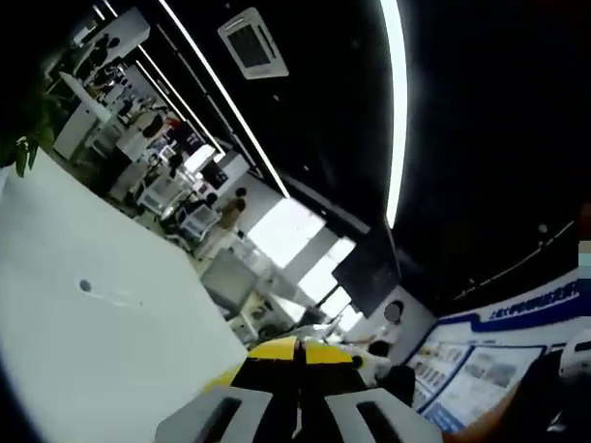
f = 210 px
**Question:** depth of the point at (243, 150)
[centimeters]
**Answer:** 591.4 centimeters

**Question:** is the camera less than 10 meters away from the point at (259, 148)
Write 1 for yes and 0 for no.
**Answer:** 1

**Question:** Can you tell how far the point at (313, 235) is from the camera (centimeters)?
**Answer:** 536.7 centimeters

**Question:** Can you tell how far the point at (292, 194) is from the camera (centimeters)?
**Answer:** 589.1 centimeters

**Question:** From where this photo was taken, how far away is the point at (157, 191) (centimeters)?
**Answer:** 217.0 centimeters

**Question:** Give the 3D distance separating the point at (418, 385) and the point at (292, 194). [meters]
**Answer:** 5.406 meters

